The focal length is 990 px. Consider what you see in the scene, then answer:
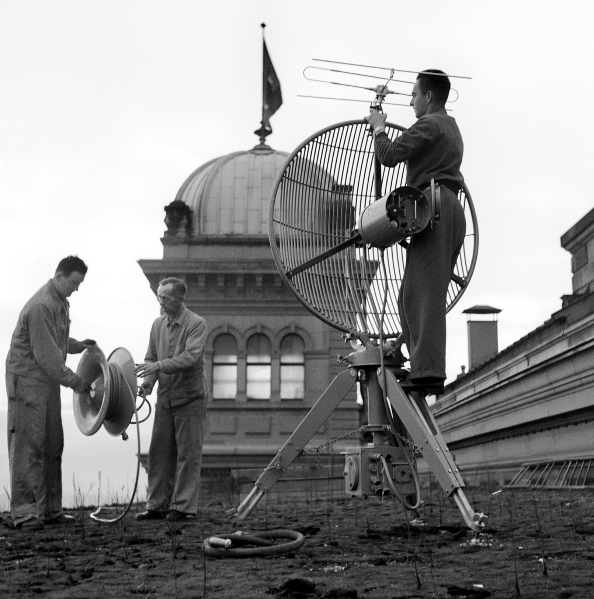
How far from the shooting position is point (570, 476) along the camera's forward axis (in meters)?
9.89

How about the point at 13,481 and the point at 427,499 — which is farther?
the point at 427,499

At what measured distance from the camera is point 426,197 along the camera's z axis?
18.9 feet

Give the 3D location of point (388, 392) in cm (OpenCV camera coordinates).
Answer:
(54, 55, 593)

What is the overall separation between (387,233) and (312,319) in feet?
78.7

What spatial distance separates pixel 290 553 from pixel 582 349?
19.4 ft

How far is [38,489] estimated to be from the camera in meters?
6.96

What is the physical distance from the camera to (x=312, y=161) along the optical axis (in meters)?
6.92

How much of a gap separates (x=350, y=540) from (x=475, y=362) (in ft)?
57.7

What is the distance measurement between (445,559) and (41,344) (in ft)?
12.2

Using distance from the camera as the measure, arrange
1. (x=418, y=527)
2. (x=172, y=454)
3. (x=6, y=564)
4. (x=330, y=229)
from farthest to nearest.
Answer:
1. (x=172, y=454)
2. (x=330, y=229)
3. (x=418, y=527)
4. (x=6, y=564)

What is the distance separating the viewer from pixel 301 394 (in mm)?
29353

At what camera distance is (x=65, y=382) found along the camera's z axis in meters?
7.02

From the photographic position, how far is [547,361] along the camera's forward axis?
36.5 ft

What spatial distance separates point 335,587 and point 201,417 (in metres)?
4.63

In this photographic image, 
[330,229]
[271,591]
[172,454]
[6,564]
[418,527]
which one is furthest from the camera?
[172,454]

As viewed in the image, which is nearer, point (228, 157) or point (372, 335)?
point (372, 335)

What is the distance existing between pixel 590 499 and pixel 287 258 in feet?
10.4

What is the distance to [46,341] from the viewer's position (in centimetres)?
702

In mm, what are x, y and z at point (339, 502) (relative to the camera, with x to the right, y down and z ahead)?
(406, 1938, 9550)

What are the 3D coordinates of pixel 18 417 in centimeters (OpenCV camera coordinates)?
(-196, 83, 701)

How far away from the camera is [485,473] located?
14.7m

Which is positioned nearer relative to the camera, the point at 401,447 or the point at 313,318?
the point at 401,447
